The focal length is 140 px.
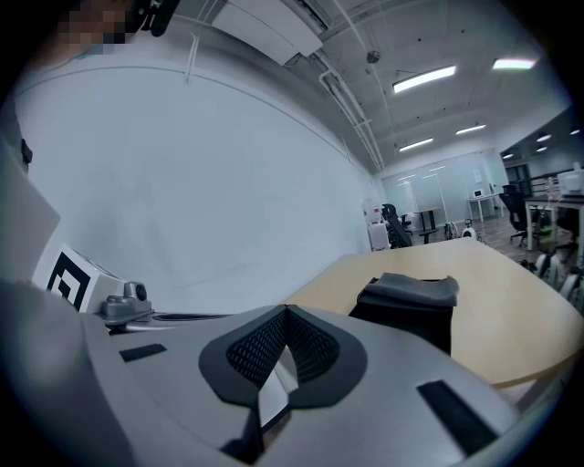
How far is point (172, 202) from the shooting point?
38.1 cm

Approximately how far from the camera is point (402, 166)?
125.06 inches

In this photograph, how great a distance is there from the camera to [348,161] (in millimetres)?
1998

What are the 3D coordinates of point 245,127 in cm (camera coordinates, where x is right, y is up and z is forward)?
(-27.3, 61.9, 66.4)

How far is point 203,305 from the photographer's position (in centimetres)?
39.2

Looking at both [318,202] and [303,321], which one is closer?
[303,321]

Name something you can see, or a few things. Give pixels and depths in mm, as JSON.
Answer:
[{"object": "box", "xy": [407, 306], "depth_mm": 244}]

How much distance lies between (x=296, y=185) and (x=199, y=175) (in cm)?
58.4

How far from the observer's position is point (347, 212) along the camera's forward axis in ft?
4.805

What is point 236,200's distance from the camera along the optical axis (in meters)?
0.568

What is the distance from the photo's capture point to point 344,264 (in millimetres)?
912

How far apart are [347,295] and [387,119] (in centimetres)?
411.2

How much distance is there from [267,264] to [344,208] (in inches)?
44.31

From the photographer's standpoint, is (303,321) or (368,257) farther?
(368,257)

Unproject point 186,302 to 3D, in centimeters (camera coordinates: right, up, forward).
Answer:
(-34.7, -22.6, 35.7)

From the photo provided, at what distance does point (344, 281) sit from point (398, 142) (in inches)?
178.32

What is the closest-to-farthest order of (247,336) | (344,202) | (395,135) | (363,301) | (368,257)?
(247,336), (363,301), (368,257), (344,202), (395,135)

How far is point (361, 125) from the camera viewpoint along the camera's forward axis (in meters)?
1.875
